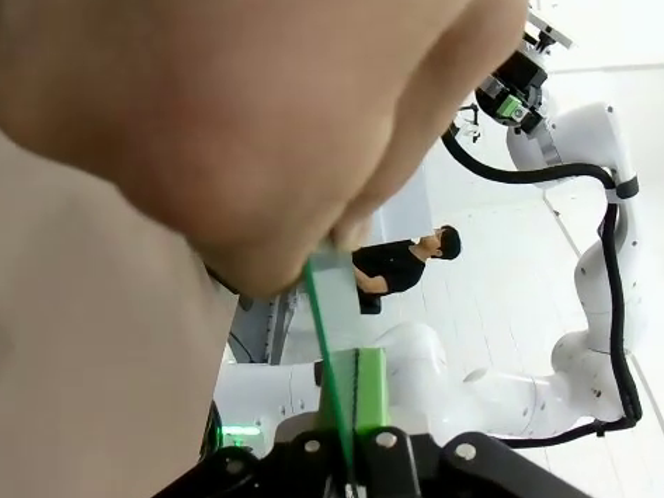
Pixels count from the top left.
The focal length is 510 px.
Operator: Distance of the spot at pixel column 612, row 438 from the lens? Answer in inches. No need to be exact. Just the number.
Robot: 111
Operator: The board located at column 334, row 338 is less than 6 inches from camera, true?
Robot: yep
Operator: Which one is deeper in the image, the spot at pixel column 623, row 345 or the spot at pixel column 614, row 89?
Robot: spot at pixel column 614, row 89
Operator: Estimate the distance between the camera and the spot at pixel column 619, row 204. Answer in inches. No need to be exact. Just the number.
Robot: 27
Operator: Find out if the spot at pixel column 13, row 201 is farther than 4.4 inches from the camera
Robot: yep
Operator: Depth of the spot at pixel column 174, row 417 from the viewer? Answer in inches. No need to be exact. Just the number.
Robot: 17
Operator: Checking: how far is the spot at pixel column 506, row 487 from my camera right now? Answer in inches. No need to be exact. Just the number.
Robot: 4
